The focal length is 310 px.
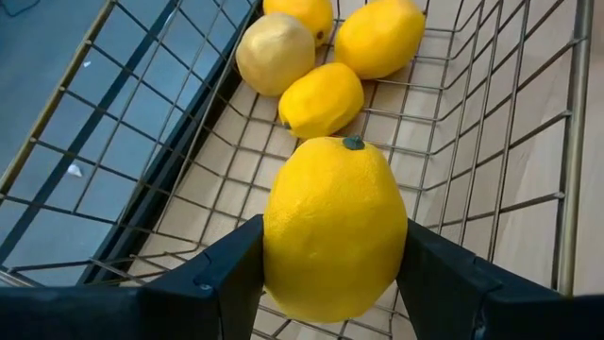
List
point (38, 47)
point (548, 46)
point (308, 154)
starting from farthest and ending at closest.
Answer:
point (38, 47) > point (548, 46) > point (308, 154)

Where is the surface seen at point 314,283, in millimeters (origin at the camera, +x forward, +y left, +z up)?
(86, -3, -31)

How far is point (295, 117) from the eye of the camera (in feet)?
0.706

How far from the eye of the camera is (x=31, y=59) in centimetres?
184.1

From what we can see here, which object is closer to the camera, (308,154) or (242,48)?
(308,154)

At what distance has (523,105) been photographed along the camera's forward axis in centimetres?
22.5

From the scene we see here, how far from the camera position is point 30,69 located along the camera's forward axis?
181.1 cm

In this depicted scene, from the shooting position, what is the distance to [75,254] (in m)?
0.267

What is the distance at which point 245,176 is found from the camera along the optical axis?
0.252m

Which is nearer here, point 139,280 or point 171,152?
point 139,280

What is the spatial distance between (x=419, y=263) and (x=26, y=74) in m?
2.489

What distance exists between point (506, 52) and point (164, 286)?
288mm

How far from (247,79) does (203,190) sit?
0.097 meters

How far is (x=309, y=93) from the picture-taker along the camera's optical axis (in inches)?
8.35

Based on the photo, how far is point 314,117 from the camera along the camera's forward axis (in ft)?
0.699

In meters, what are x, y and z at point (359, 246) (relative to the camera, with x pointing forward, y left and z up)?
(0.083, -0.015, -0.020)

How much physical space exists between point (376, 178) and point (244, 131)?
0.197 metres
